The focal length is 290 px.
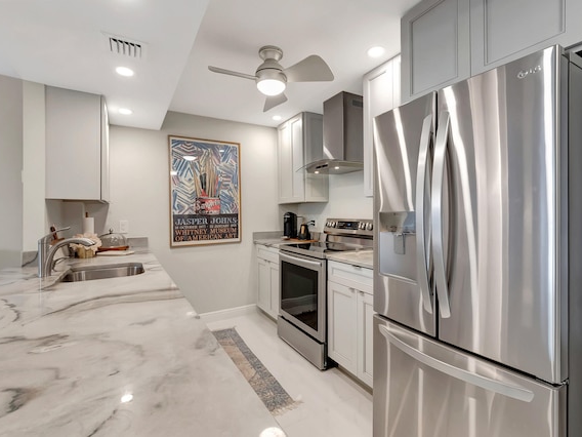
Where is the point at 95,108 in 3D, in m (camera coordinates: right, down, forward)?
(-1.41, -0.80, 2.17)

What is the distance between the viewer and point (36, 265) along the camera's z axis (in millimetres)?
1929

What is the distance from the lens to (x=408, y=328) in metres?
1.34

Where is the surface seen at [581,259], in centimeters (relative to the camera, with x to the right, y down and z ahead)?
(94, 13, 93)

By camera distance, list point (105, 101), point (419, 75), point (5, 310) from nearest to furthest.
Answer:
point (5, 310) < point (419, 75) < point (105, 101)

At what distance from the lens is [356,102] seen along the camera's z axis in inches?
105

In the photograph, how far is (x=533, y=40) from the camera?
111 centimetres

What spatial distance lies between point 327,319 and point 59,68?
7.95 ft

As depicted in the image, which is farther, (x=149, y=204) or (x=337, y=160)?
(x=149, y=204)

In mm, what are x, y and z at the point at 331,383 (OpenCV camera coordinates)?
(299, 1203, 2143)

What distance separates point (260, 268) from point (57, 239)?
6.39 feet

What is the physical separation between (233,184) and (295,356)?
6.68 feet

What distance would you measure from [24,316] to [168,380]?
756 mm

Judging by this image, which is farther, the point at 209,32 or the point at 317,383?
the point at 317,383

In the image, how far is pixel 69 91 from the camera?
2086mm

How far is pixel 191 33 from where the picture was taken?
145 cm

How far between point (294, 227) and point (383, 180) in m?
2.32

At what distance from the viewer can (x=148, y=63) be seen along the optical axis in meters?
1.73

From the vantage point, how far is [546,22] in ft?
3.52

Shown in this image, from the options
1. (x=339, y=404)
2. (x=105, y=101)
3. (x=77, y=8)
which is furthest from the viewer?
(x=105, y=101)

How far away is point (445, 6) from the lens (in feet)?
4.67

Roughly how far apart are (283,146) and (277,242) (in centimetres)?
123
